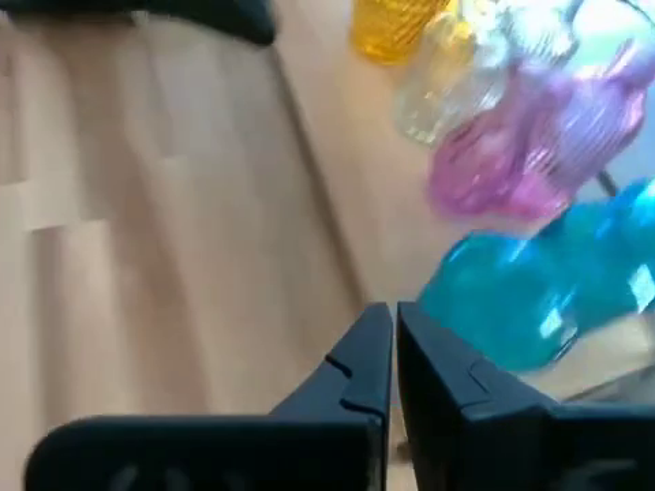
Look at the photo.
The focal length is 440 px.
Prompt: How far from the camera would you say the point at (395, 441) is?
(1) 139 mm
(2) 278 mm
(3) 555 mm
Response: (2)

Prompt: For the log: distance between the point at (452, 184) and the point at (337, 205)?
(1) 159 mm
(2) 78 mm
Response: (2)

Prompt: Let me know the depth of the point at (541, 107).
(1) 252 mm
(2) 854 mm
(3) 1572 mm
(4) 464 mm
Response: (1)

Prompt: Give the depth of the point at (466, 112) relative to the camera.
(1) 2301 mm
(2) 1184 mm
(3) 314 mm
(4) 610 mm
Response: (3)

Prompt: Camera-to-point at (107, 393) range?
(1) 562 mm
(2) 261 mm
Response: (2)

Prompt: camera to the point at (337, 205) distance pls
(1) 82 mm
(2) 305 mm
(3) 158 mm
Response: (2)

